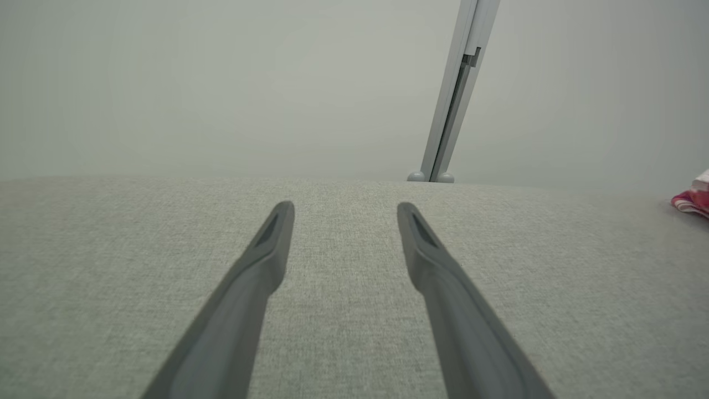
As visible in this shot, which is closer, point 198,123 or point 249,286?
point 249,286

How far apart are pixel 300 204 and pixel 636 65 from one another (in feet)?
2.444

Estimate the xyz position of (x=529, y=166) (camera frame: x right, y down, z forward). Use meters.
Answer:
(0.421, -0.063, 0.647)

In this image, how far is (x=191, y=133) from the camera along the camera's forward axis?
21.57 inches

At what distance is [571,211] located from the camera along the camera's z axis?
28.0 cm

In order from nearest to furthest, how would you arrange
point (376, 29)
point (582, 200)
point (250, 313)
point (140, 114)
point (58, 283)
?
point (250, 313) → point (58, 283) → point (582, 200) → point (376, 29) → point (140, 114)

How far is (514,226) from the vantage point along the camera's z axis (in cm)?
24.2

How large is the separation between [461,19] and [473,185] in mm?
341

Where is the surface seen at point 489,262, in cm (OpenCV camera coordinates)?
(9.7, 5.0, 19.5)

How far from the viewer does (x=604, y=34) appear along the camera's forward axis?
0.499m

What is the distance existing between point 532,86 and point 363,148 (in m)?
0.367

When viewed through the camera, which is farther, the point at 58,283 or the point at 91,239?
the point at 91,239

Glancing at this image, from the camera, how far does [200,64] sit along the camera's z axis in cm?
48.3

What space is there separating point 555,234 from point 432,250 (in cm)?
21.9

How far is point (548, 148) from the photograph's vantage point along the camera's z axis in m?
0.624

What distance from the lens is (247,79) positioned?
0.502 metres

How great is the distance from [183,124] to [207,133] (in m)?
0.047

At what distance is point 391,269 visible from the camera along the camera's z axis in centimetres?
18.3

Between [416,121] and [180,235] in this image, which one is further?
[416,121]

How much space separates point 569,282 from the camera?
0.183 m

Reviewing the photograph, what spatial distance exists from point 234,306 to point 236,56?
52.8cm

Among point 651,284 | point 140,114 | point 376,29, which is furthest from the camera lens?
point 140,114

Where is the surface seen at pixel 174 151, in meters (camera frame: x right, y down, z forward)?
(-0.375, -0.086, 0.566)
